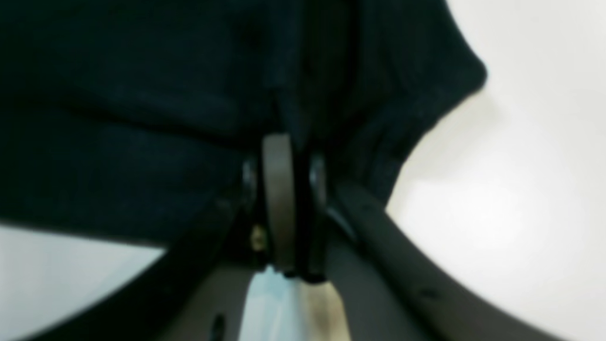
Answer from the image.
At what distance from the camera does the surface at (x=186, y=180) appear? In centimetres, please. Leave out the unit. 13.0
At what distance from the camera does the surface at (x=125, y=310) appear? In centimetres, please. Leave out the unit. 5.1
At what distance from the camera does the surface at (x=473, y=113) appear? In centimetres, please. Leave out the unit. 14.3
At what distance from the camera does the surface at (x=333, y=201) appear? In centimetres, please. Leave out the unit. 8.8
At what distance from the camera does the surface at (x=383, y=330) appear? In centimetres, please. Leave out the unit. 6.5
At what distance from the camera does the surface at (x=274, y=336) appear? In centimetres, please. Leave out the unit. 13.1
